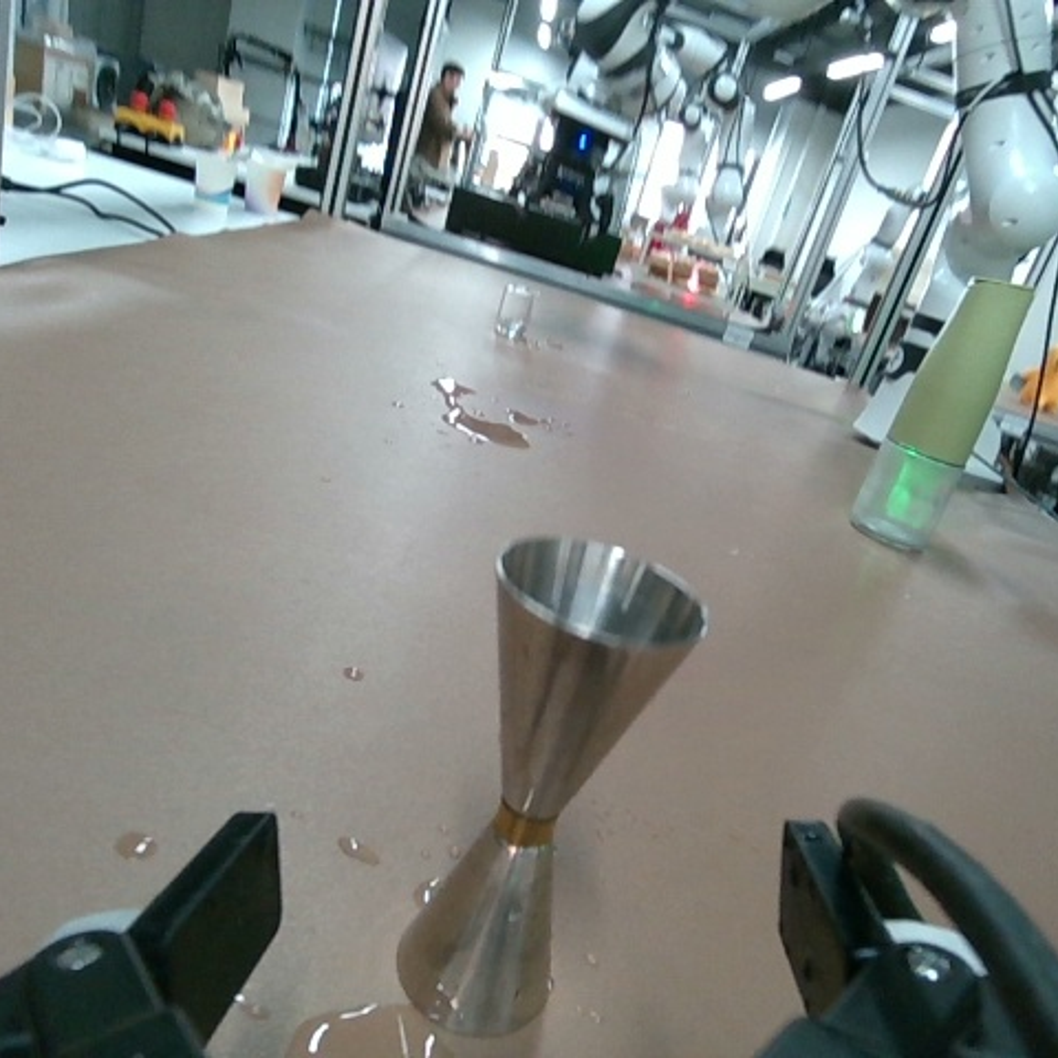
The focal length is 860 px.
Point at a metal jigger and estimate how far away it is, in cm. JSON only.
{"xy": [554, 783], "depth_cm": 18.7}
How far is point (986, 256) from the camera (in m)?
1.14
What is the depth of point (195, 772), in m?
0.26
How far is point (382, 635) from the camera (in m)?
0.36
